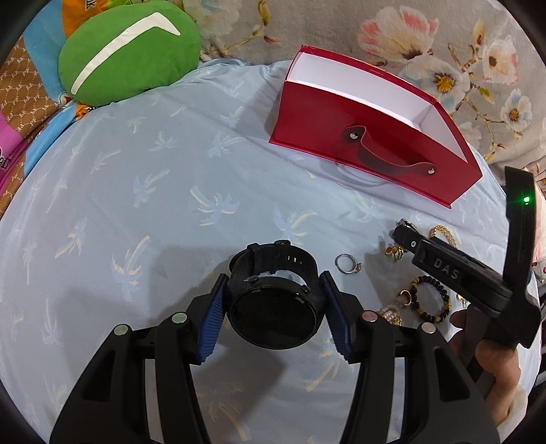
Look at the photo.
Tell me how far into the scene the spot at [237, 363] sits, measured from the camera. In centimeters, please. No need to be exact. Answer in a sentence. The estimated depth of the spot at [237, 363] from the camera is 12 cm.
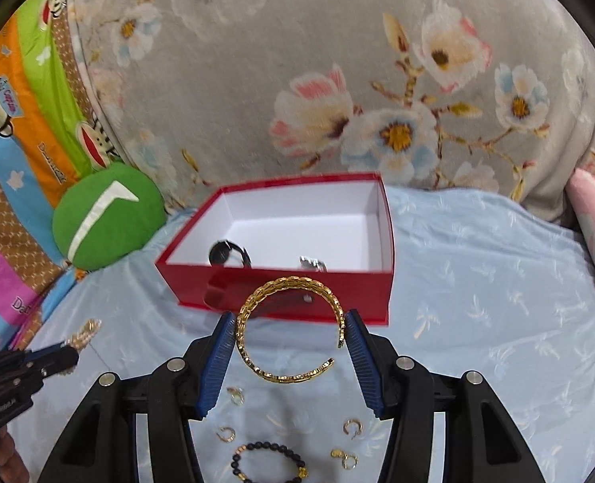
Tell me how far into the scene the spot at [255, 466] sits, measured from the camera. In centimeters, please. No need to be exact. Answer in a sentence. The estimated depth of the spot at [255, 466] from the camera is 16 cm.
